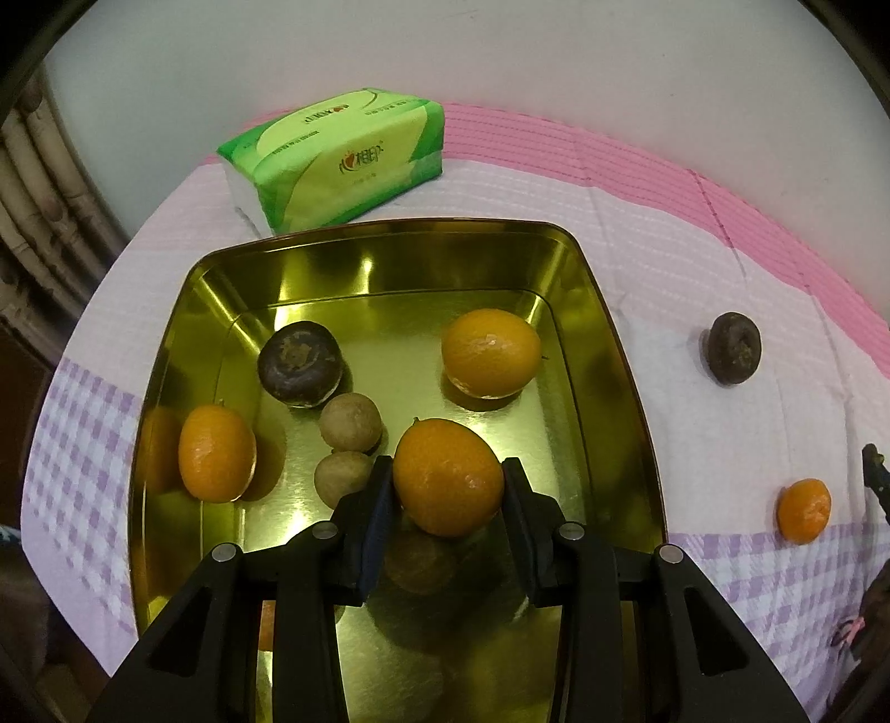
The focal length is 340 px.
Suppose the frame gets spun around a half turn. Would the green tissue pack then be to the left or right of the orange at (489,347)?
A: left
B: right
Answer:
B: right
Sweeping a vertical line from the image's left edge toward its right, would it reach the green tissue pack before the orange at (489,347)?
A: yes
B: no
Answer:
A: yes
